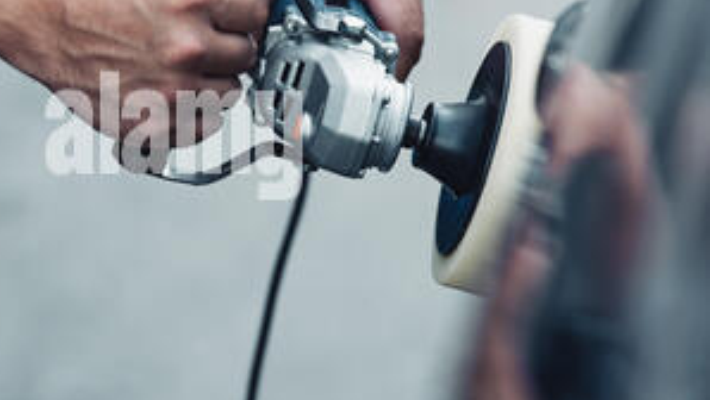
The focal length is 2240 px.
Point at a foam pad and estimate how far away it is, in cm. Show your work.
Location: (506, 165)
Edge pixels: (461, 286), (532, 17)
Apparent span = √((532 − 461)² + (286 − 17)²) = 278 px
Actual span ≈ 17.5 cm
Distance from the camera = focal length × actual span / apparent span = 2240 × 17.5 / 278 = 141.0 cm
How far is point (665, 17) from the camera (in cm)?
123.4
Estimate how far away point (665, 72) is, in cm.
121.1
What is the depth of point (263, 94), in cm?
149.9
